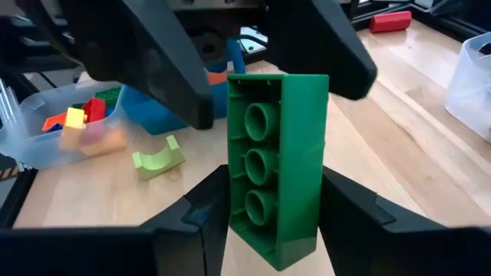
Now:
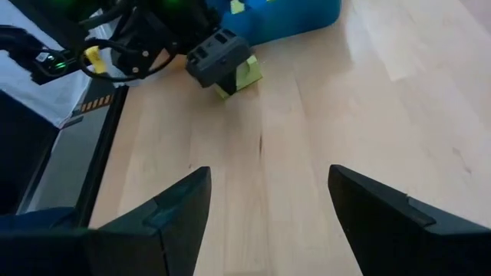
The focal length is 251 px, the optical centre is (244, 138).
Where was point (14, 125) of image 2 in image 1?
out of view
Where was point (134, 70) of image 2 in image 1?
moved
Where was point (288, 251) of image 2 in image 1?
out of view
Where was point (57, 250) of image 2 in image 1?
on the gripper
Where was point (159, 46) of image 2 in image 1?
moved
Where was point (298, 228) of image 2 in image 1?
out of view
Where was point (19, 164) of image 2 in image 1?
out of view
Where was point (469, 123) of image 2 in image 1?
hidden
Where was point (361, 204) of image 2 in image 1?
on the gripper
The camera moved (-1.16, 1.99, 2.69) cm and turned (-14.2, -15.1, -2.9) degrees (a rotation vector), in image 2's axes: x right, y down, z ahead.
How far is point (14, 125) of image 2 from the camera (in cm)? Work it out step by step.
Match in image 1: out of view, so can't triangulate
Estimated depth ~ 161.0 cm
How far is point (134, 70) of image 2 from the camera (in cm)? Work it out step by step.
Match in image 1: it moved, so can't triangulate
Estimated depth ~ 24.1 cm
